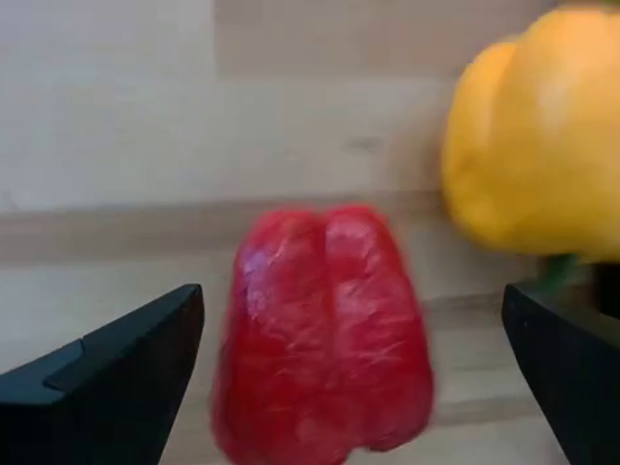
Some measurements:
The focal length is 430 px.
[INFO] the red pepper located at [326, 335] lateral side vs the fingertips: Left
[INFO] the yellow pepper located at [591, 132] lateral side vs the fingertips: Right
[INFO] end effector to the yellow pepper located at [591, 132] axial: 0.02 m
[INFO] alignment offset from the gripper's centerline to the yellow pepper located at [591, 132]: Right by 0.06 m, then up by 0.04 m
